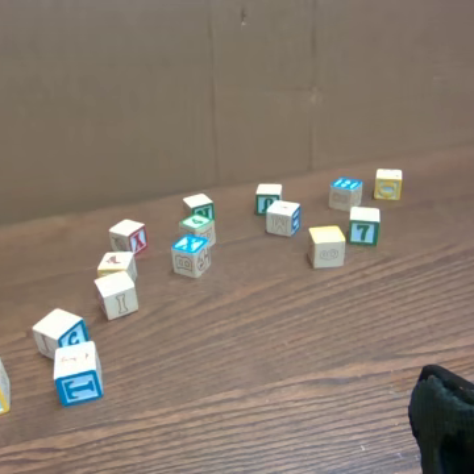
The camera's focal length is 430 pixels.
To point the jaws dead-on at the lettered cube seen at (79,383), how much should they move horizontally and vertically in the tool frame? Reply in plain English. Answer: To line the gripper up with the lettered cube seen at (79,383) in its own frame, it should move 2.8 in to the left and 6.1 in down.
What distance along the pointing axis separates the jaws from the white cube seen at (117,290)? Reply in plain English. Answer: The gripper's remaining advance to be level with the white cube seen at (117,290) is 10.0 in.
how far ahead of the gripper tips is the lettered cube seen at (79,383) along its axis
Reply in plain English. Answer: The lettered cube seen at (79,383) lies ahead of the gripper tips, along the gripper axis, by 6.1 in.
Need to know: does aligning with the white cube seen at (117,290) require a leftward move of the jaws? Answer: Yes
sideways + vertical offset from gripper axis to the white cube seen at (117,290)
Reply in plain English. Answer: To line the gripper up with the white cube seen at (117,290) in its own frame, it should move 2.3 in to the left and 5.5 in down.
